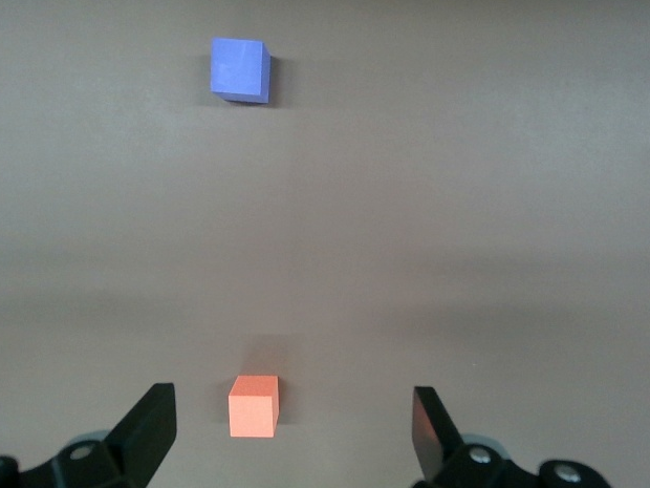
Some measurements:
Question: Between the surface at (349, 428) and the surface at (406, 109), how far is it in inches?
Answer: 18.7 inches

Question: Guess how far the surface at (349, 428) is from the lens. (Unit: inches)
Answer: 24.5 inches

Question: Give the 3D distance separating the surface at (183, 357) and the surface at (460, 107). (Unit: inches)
Answer: 20.7 inches

Question: Camera-to-surface at (572, 44) range in inches?
Answer: 20.3 inches

Question: Camera distance of the surface at (460, 107) in inches?
Answer: 20.9 inches

Question: distance camera the surface at (610, 139)
(Unit: inches)
Answer: 21.2 inches

